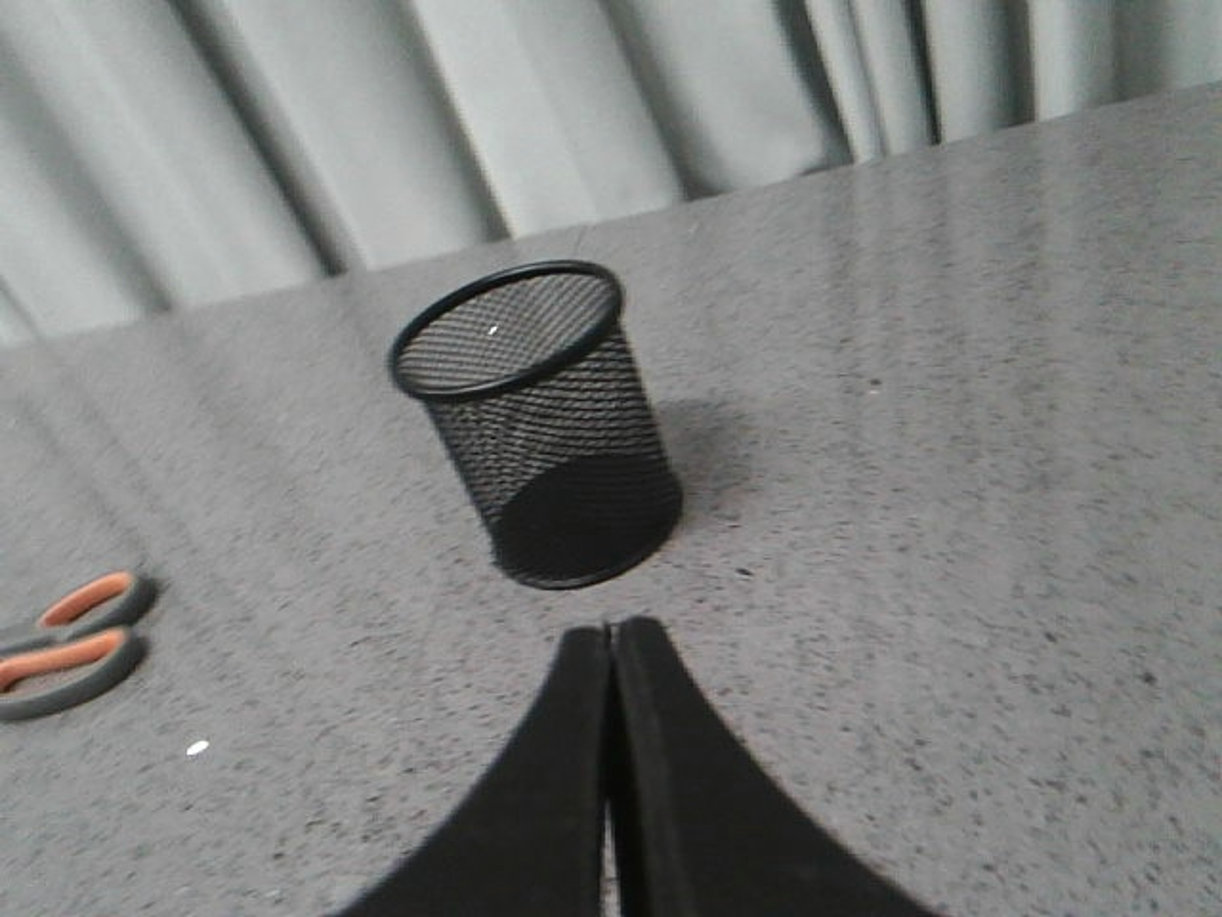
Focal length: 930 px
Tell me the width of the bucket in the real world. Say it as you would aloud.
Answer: Seven centimetres.
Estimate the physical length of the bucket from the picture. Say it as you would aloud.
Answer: Thirteen centimetres.
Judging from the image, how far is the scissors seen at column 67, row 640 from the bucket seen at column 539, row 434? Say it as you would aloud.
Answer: Twenty-five centimetres.
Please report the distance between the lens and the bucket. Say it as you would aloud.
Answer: Thirty-two centimetres.
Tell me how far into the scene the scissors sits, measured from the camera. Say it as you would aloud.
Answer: Forty-one centimetres.
